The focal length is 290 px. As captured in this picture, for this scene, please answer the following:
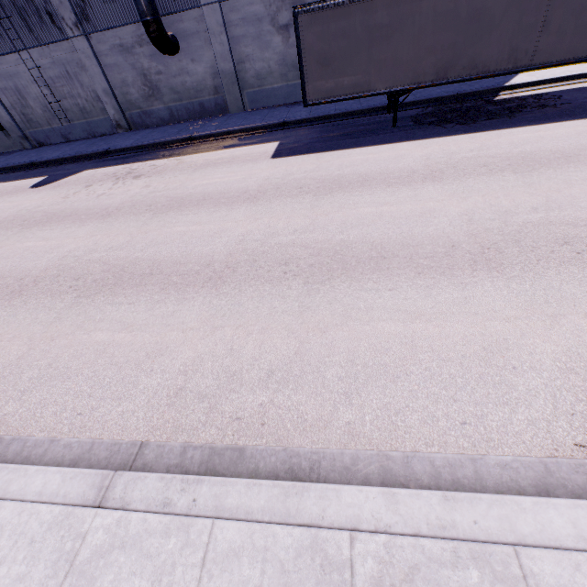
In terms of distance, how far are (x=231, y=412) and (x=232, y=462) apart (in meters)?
0.64

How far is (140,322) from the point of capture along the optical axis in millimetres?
5391

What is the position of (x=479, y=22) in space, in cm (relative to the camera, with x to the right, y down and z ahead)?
(590, -861, 933)

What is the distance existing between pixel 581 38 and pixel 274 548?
15362mm

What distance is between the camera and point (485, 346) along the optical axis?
3.90 m

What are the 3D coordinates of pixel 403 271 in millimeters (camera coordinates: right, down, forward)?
(1963, -386, 5258)

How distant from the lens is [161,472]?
3.31 m

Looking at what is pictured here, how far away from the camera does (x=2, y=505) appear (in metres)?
3.13

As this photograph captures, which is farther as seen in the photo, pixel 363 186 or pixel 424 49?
pixel 424 49

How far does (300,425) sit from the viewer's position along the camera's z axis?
352cm

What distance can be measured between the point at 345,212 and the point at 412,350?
13.9 feet

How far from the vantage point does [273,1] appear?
14.9m

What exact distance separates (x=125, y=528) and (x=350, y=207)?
701 centimetres

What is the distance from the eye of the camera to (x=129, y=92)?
18297mm

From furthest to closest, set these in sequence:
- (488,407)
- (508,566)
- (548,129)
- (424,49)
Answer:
(424,49) > (548,129) > (488,407) > (508,566)

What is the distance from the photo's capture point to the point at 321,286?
5320mm

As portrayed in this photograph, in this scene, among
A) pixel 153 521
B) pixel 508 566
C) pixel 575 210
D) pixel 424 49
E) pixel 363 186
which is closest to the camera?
pixel 508 566

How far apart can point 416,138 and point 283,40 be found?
11.1m

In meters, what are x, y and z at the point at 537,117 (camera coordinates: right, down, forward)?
(8.23, -5.93, 9.91)

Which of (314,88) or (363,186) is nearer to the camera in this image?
(363,186)

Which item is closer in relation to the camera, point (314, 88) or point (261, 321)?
point (261, 321)

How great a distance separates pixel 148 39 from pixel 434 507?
2325cm

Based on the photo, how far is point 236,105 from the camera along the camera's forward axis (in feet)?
59.1
